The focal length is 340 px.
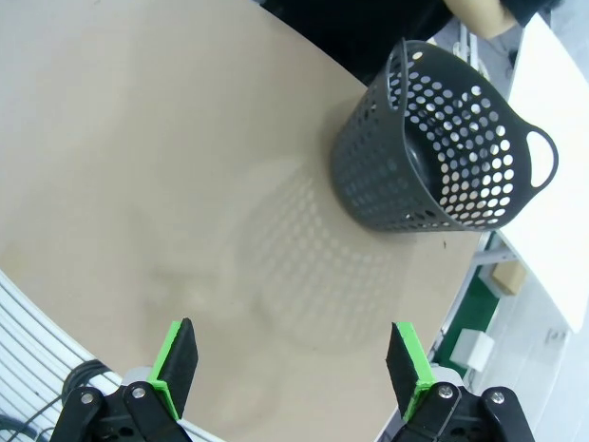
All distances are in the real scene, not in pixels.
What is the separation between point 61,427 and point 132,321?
359 millimetres

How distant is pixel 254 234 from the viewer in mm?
459

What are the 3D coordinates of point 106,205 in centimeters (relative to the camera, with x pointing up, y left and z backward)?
(2.1, 24.4, -40.1)

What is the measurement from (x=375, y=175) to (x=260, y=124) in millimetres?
199

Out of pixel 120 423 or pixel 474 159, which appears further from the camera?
pixel 474 159

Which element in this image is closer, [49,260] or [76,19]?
[49,260]

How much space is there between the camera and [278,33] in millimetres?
533

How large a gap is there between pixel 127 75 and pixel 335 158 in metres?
0.34

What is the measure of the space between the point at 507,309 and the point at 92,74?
1.86 metres

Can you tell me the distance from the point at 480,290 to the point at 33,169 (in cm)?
179.4

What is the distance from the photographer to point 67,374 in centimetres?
44.9

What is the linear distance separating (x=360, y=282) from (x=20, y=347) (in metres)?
0.59

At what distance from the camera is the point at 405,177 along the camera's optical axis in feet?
1.09

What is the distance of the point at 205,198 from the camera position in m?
0.45

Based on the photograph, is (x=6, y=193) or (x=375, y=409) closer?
(x=6, y=193)

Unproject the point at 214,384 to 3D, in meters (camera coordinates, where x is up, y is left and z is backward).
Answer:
(-0.214, 0.106, -0.406)

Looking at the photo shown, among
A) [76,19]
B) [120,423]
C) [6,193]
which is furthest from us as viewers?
[76,19]

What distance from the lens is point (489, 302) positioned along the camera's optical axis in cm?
148.5

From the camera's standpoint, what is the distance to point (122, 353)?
0.38m

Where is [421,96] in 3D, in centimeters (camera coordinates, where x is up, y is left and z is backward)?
(19.0, -19.2, -47.4)

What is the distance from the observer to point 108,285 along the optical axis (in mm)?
385

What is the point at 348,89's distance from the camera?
0.56 metres

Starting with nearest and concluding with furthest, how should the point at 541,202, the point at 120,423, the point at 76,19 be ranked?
the point at 120,423, the point at 76,19, the point at 541,202
